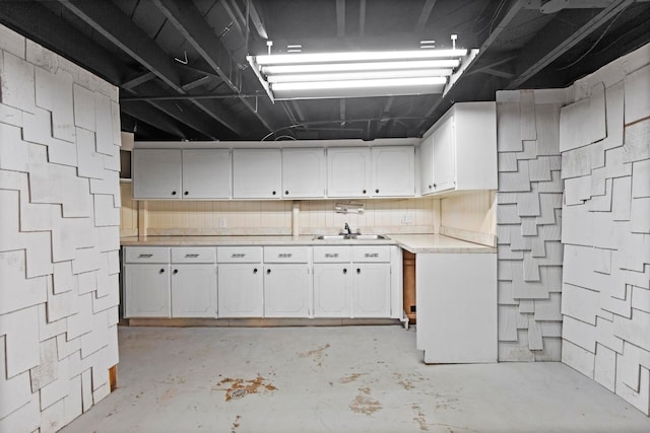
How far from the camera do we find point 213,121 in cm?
432

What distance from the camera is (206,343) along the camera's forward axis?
333 centimetres

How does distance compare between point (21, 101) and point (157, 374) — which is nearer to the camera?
point (21, 101)

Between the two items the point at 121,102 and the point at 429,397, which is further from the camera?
the point at 121,102

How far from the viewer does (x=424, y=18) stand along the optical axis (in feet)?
6.70

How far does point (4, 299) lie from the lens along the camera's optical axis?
1644 millimetres

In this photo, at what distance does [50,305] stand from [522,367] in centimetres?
316

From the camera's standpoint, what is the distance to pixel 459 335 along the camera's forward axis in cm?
281

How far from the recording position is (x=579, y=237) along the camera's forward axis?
2615 millimetres

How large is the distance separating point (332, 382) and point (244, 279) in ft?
5.34

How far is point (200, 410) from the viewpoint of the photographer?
7.18 feet

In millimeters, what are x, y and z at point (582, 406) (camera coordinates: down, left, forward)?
(1166, -1581, 2182)

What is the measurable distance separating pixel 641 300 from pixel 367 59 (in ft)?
7.03

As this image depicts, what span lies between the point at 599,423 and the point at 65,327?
3068 millimetres

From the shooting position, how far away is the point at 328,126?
14.2 ft

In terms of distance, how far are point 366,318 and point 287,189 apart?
1.69 metres

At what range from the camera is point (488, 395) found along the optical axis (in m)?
2.31

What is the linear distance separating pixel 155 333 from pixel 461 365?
9.57 ft

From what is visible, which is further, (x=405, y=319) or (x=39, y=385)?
(x=405, y=319)

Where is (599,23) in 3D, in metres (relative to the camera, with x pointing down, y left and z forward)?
(-1.03, -1.46, 1.89)

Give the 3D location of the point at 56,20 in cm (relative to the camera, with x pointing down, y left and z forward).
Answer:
(-112, 154, 204)

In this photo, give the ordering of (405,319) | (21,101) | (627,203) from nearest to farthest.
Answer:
(21,101) → (627,203) → (405,319)

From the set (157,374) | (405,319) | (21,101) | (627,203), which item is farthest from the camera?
(405,319)
